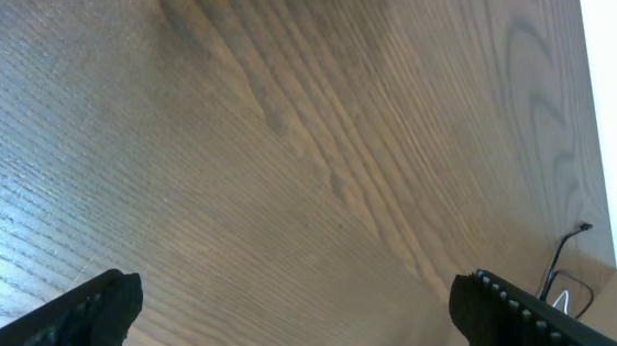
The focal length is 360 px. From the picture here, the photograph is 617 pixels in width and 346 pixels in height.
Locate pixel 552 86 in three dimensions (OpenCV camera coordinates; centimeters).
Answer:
(29.1, -10.4, 42.8)

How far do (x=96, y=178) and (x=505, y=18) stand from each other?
0.375m

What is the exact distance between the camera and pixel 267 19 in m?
0.225

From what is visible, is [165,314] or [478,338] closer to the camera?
[478,338]

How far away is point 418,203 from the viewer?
372 mm

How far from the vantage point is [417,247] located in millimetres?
398

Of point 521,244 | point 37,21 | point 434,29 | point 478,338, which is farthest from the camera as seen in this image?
point 521,244

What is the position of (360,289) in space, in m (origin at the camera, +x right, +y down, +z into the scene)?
(0.053, 0.120, 0.372)

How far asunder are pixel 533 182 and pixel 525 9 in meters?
0.239

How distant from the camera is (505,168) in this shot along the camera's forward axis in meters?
0.436

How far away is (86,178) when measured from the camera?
20.3 cm

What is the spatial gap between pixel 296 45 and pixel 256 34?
3.0 centimetres

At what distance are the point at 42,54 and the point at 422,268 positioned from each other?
400 mm

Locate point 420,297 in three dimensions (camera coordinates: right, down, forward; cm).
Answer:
(13.5, 15.0, 43.8)

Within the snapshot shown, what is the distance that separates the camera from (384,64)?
28.6 centimetres

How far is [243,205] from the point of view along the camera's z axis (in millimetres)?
265

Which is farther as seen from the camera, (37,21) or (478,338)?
(37,21)

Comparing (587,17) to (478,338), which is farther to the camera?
(587,17)

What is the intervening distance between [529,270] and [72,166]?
0.647 meters

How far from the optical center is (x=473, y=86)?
0.353m

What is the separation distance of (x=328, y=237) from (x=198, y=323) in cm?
12.8

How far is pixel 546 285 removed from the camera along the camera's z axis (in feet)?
2.114

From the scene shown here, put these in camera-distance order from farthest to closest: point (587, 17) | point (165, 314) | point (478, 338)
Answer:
point (587, 17) → point (165, 314) → point (478, 338)
